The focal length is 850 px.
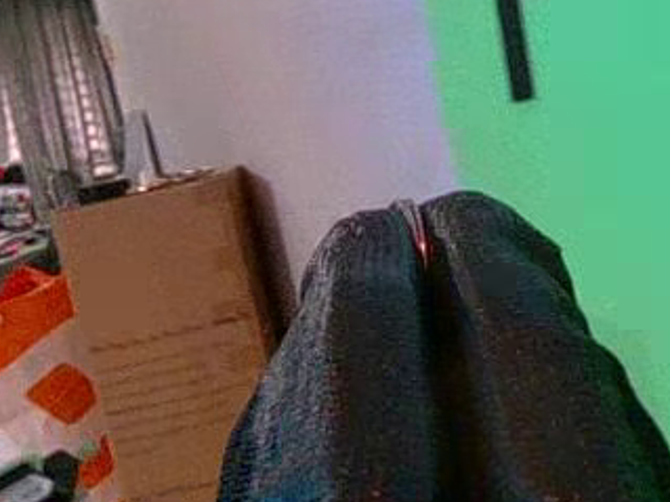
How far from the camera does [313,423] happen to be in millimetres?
63

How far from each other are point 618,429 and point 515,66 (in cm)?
29.1

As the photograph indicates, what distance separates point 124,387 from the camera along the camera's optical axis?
88.1 cm

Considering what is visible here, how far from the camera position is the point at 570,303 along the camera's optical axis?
0.07 meters

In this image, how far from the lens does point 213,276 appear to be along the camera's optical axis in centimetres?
87.0

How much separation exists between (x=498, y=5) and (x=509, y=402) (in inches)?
11.71

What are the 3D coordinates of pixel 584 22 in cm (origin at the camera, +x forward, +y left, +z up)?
(28.2, -8.6, 7.8)

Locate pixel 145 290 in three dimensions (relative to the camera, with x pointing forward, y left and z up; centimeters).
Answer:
(87.2, 19.1, -3.9)

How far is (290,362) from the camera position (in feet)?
0.23

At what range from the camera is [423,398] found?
2.53 inches

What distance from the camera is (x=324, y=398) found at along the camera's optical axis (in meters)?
0.06

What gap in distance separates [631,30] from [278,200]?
0.65 metres

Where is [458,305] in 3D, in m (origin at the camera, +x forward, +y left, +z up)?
(0.074, -0.011, -0.005)

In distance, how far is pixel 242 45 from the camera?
0.84 metres

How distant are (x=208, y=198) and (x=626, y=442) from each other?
82.2cm

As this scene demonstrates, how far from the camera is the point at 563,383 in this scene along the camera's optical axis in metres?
0.06
